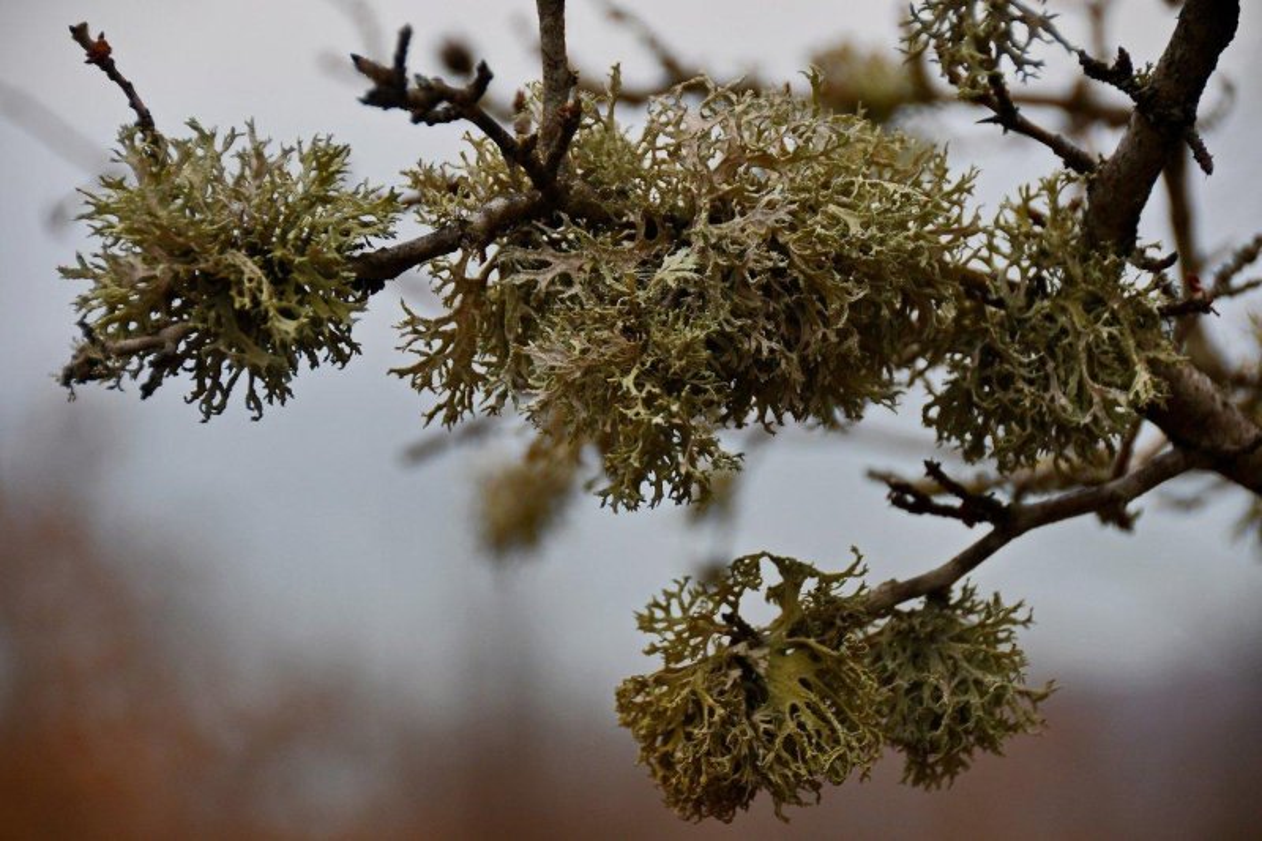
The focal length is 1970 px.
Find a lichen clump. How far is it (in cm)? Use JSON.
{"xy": [694, 281], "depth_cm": 35.3}
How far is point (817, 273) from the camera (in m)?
0.353
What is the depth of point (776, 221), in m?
0.355
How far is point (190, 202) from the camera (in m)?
0.336
